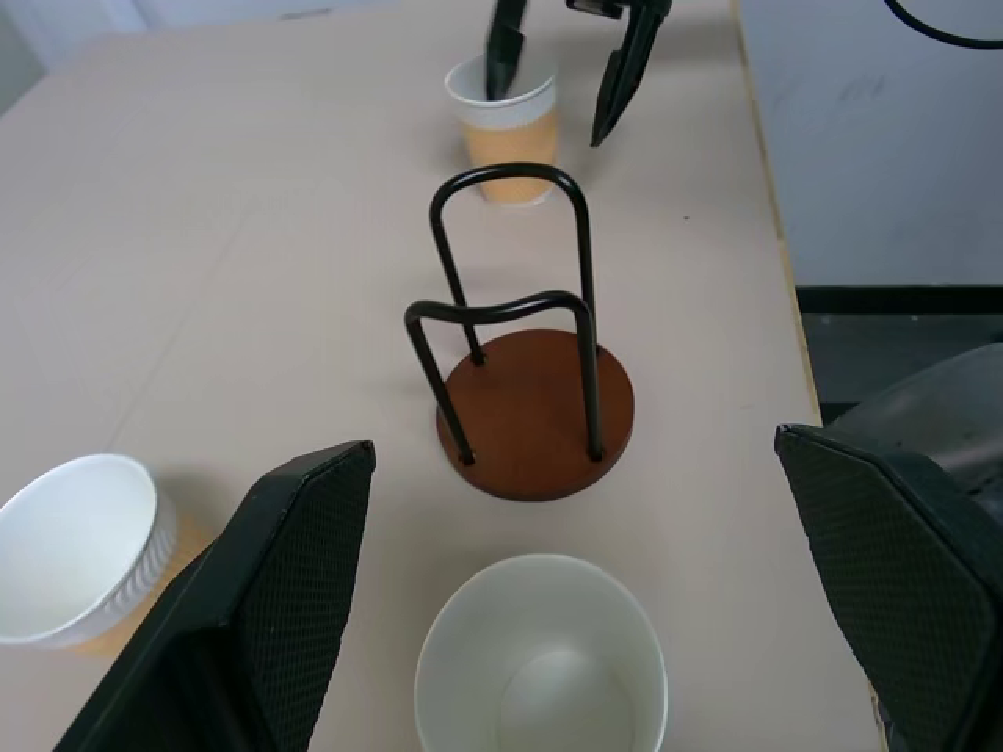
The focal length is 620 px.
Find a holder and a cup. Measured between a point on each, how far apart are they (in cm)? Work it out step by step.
Holder: at (527, 445), depth ~ 29.9 cm
Cup: at (541, 657), depth ~ 24.6 cm
Offset across the image ~ 7.9 cm
Depth offset = 29.9 - 24.6 = 5.3 cm
Distance = sqrt(offset across the image**2 + depth offset**2) = sqrt(7.9**2 + 5.3**2) = 9.5 cm
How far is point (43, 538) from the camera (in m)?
0.23
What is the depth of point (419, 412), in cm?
32.5
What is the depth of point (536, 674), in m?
0.24
